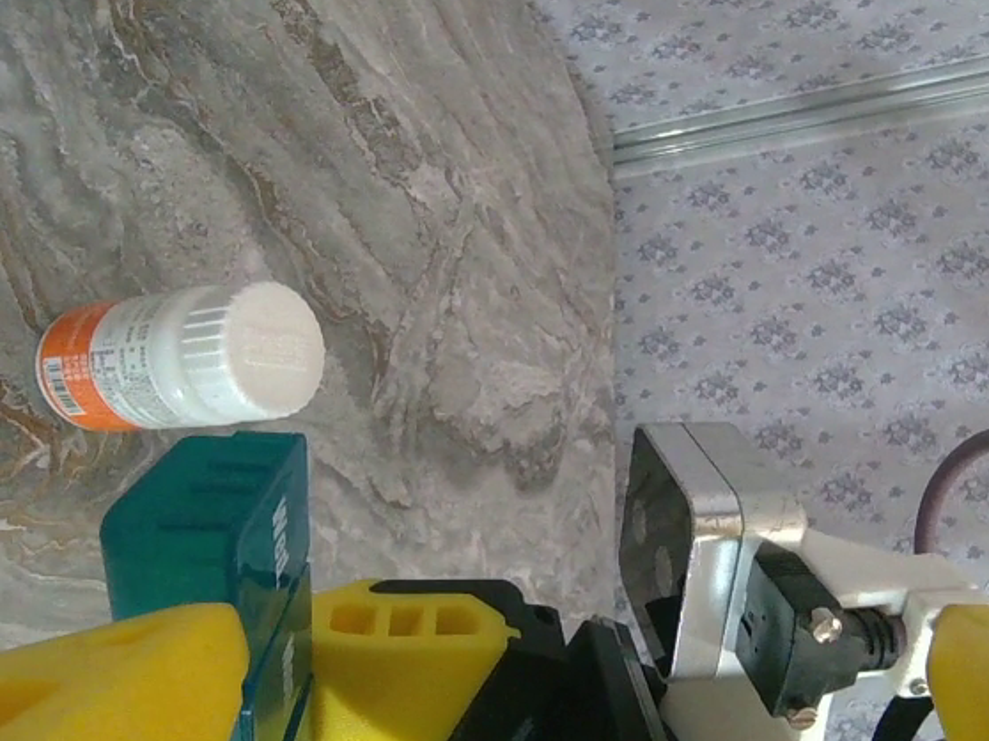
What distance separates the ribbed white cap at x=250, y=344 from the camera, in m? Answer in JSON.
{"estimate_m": 0.198}
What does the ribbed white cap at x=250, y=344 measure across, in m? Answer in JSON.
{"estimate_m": 0.042}
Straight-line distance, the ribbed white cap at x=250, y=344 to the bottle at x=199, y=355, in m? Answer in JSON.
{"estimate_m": 0.014}
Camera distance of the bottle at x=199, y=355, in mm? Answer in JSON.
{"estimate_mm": 192}
